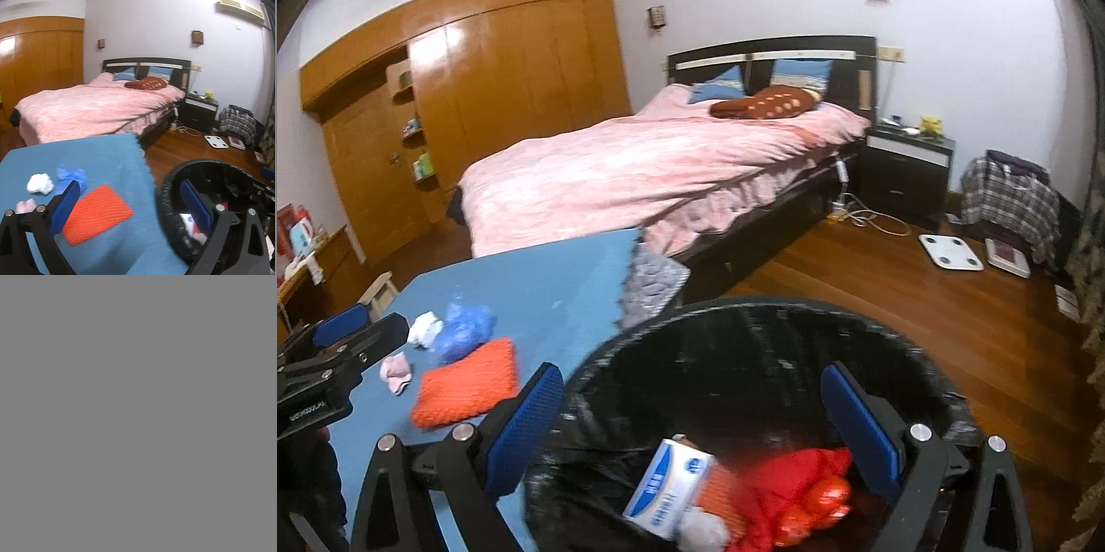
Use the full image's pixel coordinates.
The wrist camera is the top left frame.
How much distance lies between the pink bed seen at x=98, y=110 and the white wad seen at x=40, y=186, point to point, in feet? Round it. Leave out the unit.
2

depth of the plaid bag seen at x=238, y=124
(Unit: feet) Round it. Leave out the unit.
5

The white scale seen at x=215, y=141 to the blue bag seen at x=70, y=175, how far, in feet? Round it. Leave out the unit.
6

